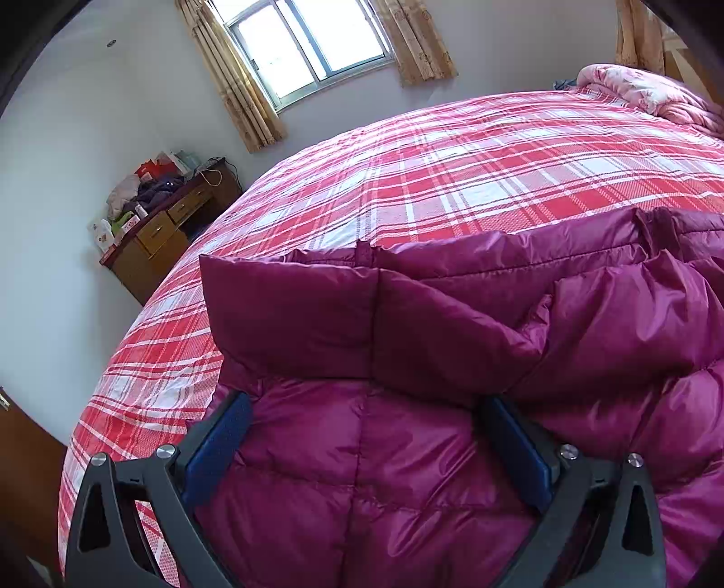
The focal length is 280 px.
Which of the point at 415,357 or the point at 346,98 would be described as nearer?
the point at 415,357

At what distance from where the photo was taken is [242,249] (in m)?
0.40

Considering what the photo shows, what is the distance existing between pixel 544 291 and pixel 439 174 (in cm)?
28.3

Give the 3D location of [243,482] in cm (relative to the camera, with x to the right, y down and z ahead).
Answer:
(-4.6, 6.5, 8.4)

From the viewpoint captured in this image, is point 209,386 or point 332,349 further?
point 209,386

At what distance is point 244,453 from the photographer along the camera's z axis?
0.09 meters

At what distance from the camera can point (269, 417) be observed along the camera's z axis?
10.1 centimetres

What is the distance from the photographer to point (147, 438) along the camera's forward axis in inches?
7.41

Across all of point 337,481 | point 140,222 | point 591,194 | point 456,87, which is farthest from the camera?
point 456,87

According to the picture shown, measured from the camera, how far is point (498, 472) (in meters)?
0.07

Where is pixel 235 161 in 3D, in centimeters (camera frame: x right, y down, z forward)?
(-107.4, -125.6, 189.7)

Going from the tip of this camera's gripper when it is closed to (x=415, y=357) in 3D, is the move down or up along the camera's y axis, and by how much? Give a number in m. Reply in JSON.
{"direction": "up", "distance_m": 0.020}

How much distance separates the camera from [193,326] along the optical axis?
29.9 centimetres

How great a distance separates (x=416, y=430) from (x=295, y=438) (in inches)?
1.71

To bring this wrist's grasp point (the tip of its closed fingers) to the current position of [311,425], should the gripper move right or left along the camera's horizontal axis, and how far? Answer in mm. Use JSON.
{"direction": "left", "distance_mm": 19}

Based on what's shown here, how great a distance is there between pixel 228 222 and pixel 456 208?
56.4 cm

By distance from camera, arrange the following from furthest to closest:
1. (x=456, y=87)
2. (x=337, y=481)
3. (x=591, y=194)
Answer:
(x=456, y=87) → (x=591, y=194) → (x=337, y=481)

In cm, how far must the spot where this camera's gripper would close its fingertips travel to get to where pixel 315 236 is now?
23.5

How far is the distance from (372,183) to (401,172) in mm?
48

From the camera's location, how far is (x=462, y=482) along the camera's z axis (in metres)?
0.07

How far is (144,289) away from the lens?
1447mm

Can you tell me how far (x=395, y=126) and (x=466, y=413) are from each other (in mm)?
857

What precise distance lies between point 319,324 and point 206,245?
571 millimetres

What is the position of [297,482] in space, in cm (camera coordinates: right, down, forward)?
(-2.4, 6.0, 8.3)

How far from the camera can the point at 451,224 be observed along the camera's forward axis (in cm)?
22.8

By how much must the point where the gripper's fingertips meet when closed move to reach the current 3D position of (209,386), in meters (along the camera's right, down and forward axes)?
(-0.133, 0.029, 0.076)

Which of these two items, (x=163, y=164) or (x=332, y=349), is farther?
(x=163, y=164)
